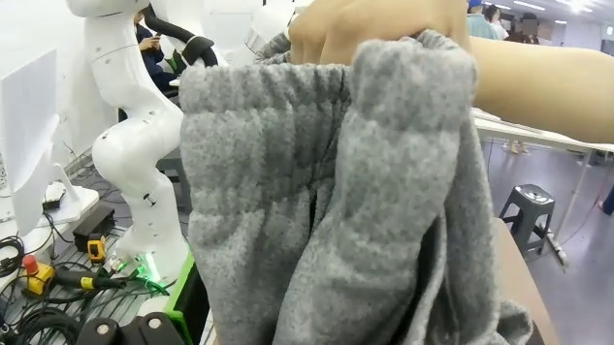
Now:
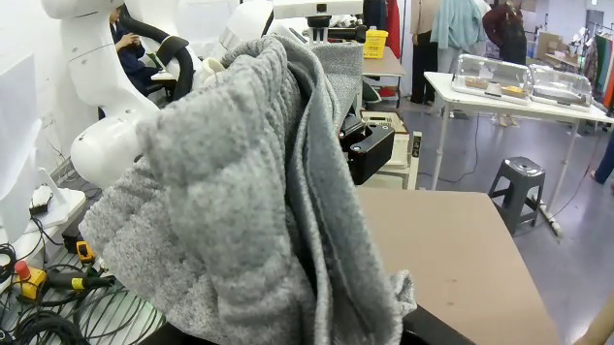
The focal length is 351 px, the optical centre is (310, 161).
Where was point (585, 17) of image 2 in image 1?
[600, 47]
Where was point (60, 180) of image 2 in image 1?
[70, 178]
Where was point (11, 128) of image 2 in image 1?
[29, 120]
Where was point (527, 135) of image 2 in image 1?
[537, 163]
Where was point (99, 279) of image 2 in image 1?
[109, 280]
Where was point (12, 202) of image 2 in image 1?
[27, 193]
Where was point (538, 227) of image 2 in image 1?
[545, 255]
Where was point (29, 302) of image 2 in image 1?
[35, 297]
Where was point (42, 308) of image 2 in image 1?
[47, 305]
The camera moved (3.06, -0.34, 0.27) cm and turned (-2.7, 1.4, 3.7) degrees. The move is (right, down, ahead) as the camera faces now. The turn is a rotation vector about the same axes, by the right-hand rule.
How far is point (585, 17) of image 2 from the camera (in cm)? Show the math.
In image 1: (600, 47)
Lens distortion: too large to triangulate
Depth ≈ 497.4 cm
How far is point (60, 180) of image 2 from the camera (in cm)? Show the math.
In image 1: (70, 178)
Lens distortion: too large to triangulate
Depth ≈ 266.4 cm
